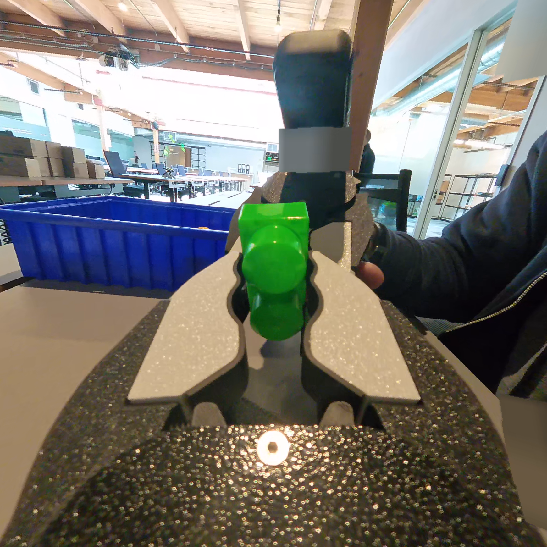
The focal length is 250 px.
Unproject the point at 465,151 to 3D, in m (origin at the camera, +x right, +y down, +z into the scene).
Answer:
(3.063, -1.933, 4.030)

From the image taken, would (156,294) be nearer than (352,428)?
No

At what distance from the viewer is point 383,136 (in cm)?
428.7

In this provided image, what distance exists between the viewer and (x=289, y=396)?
0.22 m

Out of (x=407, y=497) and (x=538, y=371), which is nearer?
(x=407, y=497)

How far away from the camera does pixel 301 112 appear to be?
16.3 cm

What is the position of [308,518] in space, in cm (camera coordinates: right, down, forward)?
(0.6, 3.9, 4.0)

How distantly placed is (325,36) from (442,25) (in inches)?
159.78

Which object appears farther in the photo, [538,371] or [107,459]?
[538,371]

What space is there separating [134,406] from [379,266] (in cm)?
28.1

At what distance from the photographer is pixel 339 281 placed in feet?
0.33

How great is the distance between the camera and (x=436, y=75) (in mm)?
3322

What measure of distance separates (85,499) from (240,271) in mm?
87

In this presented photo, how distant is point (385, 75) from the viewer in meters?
4.03

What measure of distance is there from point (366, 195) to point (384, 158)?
4.65 m

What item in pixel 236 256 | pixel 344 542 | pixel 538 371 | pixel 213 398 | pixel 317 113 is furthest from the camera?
pixel 538 371

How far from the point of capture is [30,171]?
1954mm

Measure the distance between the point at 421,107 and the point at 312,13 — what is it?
2.30 m

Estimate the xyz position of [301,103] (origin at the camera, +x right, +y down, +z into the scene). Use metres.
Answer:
(0.017, -0.105, 0.158)

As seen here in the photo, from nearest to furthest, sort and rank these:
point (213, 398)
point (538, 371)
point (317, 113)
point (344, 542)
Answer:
point (344, 542)
point (213, 398)
point (317, 113)
point (538, 371)

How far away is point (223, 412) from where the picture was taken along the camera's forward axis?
198mm

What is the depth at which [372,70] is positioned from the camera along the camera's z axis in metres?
1.49

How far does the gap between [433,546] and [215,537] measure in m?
0.03
